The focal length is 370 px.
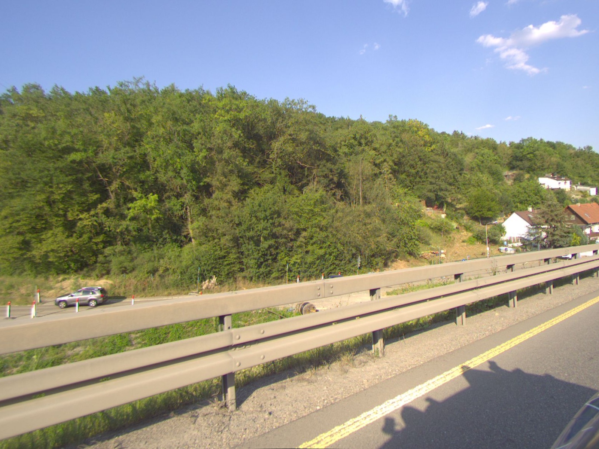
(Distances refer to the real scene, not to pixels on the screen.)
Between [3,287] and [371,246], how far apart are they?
1781 inches

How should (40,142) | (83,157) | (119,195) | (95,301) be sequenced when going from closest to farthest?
(95,301)
(83,157)
(40,142)
(119,195)

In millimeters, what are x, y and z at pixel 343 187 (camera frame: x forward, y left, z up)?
(70276, -8371, 6745)

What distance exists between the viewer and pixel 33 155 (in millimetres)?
43847

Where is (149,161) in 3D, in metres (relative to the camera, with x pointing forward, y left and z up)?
(51.46, 20.74, 8.40)

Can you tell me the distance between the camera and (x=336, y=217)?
164 feet

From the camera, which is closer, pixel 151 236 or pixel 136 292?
pixel 136 292

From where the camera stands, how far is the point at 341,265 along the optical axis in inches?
1993

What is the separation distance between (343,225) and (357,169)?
14.3 metres

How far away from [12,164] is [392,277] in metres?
49.2

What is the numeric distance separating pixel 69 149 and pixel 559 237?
80.9 meters

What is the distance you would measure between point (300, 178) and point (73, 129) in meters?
36.6

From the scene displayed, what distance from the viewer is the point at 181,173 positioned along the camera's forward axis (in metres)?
44.6

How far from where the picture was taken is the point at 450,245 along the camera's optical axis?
242 ft

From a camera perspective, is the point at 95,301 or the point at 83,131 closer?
the point at 95,301

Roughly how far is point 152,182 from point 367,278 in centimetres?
3118

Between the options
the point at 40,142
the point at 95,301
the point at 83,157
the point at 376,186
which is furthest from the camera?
the point at 376,186

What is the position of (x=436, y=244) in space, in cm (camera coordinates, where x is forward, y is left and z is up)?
(7228, -2660, -367)

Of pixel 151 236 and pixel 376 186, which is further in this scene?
pixel 376 186

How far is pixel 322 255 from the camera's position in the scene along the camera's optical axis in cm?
4857

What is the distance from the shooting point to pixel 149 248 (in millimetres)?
48020

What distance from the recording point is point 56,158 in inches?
1772

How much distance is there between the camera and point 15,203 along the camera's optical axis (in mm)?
41360
